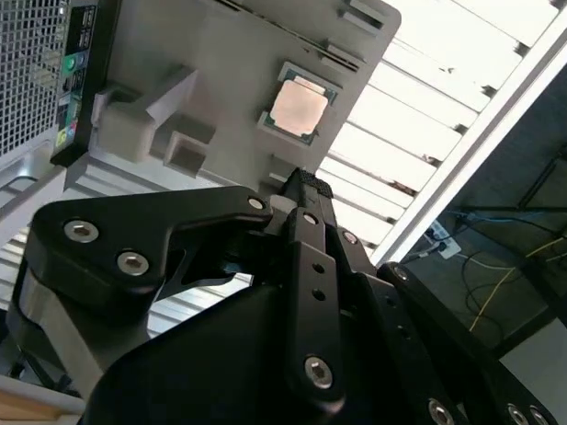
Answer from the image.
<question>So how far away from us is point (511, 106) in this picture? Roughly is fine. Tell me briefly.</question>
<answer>Point (511, 106) sits 332 millimetres from the camera.</answer>
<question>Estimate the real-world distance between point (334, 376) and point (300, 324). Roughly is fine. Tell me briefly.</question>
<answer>A straight line from point (334, 376) to point (300, 324) would be 12 millimetres long.</answer>
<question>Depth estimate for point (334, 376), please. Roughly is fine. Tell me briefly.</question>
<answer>From where the picture was taken, point (334, 376) is about 65 millimetres away.</answer>
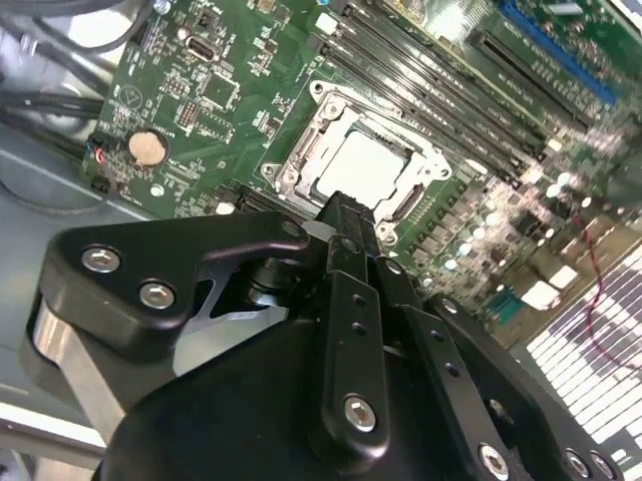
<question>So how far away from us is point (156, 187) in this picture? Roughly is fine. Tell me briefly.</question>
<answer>Point (156, 187) sits 244 millimetres from the camera.</answer>
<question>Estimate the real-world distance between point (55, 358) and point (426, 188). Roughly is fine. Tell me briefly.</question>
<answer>A straight line from point (55, 358) to point (426, 188) would be 224 millimetres long.</answer>
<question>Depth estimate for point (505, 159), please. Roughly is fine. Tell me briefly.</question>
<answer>From where the picture was taken, point (505, 159) is about 246 millimetres away.</answer>
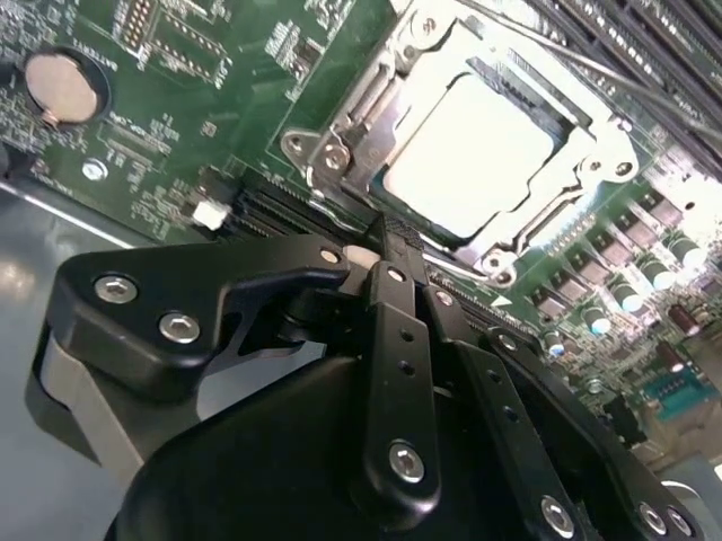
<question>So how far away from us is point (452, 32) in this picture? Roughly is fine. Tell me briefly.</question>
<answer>Point (452, 32) sits 122 millimetres from the camera.</answer>
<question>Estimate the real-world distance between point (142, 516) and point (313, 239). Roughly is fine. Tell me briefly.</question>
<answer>A straight line from point (142, 516) to point (313, 239) would be 79 millimetres long.</answer>
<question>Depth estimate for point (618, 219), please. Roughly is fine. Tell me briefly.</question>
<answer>From where the picture was taken, point (618, 219) is about 161 millimetres away.</answer>
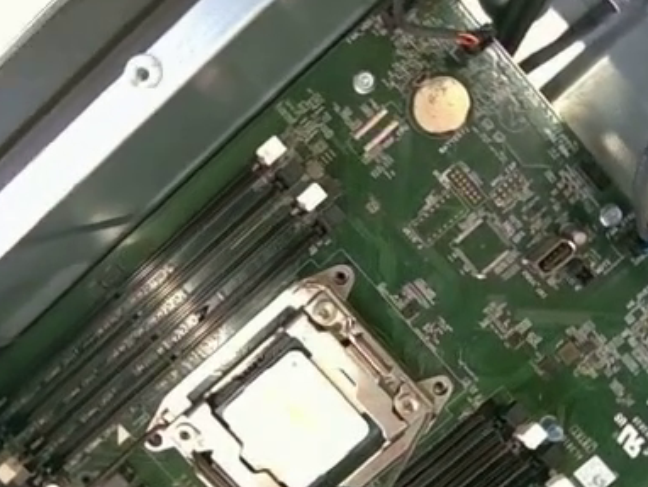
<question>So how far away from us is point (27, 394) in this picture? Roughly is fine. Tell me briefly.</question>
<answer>Point (27, 394) sits 252 millimetres from the camera.</answer>
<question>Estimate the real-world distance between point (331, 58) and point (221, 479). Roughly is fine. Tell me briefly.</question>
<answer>A straight line from point (331, 58) to point (221, 479) would be 162 millimetres long.</answer>
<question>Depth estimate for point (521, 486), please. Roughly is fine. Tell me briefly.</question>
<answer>From where the picture was taken, point (521, 486) is about 251 millimetres away.</answer>
